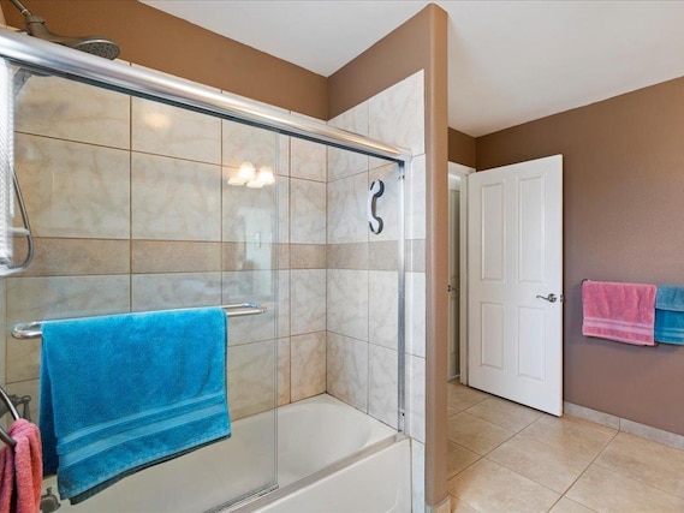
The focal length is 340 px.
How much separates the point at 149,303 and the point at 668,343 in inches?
115

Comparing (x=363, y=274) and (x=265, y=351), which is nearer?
(x=265, y=351)

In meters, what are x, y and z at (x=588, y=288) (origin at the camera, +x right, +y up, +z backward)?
(1.79, -0.24, -2.38)

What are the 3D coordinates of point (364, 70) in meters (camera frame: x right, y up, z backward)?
(0.13, 1.06, -1.93)

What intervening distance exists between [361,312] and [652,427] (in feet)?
6.96

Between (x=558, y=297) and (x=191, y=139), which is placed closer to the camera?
(x=191, y=139)

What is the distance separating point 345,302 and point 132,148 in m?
1.30

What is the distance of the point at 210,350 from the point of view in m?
1.23

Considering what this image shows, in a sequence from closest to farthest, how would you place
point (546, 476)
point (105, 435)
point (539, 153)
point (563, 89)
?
point (105, 435) < point (546, 476) < point (563, 89) < point (539, 153)

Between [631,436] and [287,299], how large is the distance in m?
2.48

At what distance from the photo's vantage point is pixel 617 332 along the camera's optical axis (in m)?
2.24

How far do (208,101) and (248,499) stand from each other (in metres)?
1.41

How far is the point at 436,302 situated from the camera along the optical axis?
1495 mm

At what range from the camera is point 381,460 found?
1.49 meters

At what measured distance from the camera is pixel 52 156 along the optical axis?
4.18ft

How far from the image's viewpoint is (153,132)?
150cm

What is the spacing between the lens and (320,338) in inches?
85.5

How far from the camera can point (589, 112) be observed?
2.46 meters

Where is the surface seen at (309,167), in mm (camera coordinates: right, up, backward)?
(-197, 552, -2115)

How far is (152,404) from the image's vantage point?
1119 mm

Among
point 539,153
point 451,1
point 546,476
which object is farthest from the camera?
point 539,153

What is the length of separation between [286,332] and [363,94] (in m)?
1.45

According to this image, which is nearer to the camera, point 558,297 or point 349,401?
point 349,401
